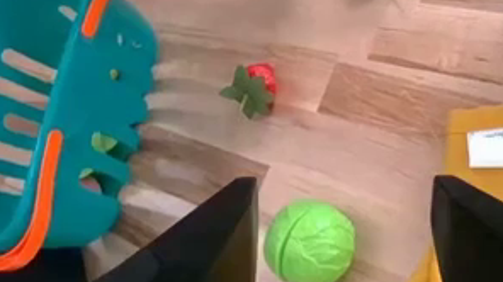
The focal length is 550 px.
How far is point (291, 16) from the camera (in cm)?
41.8
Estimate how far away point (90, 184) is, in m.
0.400
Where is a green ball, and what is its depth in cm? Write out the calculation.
Pixel: (310, 247)
Edges: (269, 230), (352, 257)
Span in pixels = √((352 − 269)² + (257 − 230)²) = 87 px
Real span ≈ 4.8 cm
Distance = focal length × real span / span in pixels = 550 × 4.8 / 87 = 30.3 cm
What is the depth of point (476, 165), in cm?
29.3
